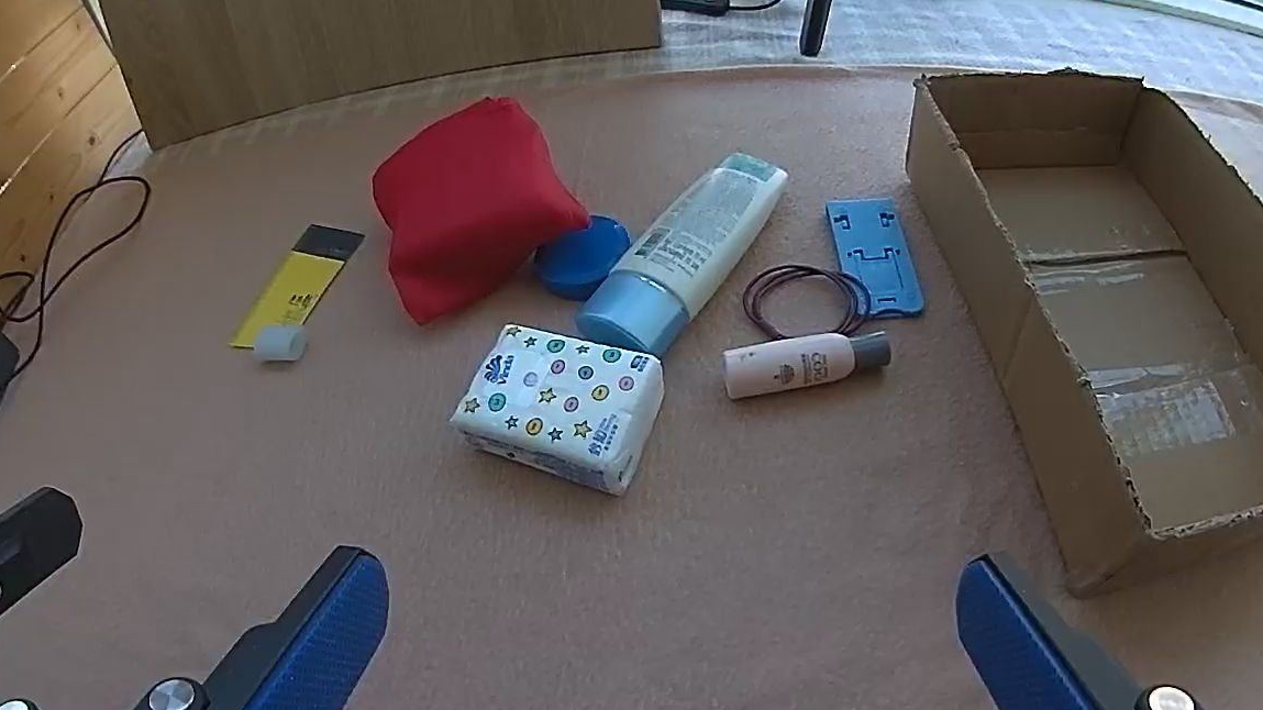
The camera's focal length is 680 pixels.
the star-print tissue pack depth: 263mm
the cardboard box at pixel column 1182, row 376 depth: 260mm
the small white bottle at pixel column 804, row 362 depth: 277mm
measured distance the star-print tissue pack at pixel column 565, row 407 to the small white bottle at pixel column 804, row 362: 99mm
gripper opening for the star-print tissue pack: 77mm
